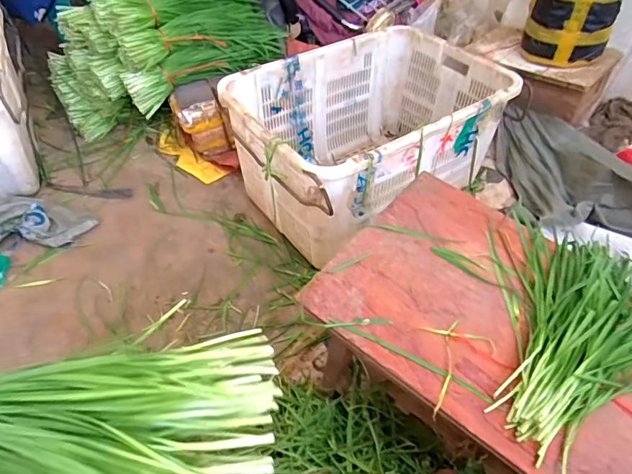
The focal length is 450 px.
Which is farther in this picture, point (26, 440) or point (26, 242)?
point (26, 242)

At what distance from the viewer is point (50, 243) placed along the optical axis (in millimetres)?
1145

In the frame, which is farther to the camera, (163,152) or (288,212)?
(163,152)

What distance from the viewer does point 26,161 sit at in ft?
3.92

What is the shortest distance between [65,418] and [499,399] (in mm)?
494

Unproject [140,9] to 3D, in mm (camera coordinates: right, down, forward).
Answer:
(-501, -646, 1271)

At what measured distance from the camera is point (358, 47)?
1364 mm

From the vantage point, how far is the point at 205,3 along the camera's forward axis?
54.58 inches

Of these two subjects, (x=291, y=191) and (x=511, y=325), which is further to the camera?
(x=291, y=191)

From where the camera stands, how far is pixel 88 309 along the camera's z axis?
106.7 centimetres

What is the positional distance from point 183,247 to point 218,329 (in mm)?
269

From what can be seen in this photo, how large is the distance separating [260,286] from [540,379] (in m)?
0.71

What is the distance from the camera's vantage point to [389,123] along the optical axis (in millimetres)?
1614

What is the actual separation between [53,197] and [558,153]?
1.54 metres

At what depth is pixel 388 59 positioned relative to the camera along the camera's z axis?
1.47 metres

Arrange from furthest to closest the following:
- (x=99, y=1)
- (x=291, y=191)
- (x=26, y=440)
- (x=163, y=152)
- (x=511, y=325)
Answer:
(x=163, y=152) → (x=99, y=1) → (x=291, y=191) → (x=511, y=325) → (x=26, y=440)

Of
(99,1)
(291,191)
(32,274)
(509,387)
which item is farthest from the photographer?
(99,1)

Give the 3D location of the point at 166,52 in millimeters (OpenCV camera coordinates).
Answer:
(-450, -554, 1344)

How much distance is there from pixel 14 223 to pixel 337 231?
835 millimetres

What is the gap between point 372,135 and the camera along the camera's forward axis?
1626 millimetres

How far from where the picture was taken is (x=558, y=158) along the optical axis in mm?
1420

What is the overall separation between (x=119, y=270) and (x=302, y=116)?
0.69m

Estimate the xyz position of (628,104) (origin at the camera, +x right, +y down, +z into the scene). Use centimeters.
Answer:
(124.3, -52.8, 177.4)
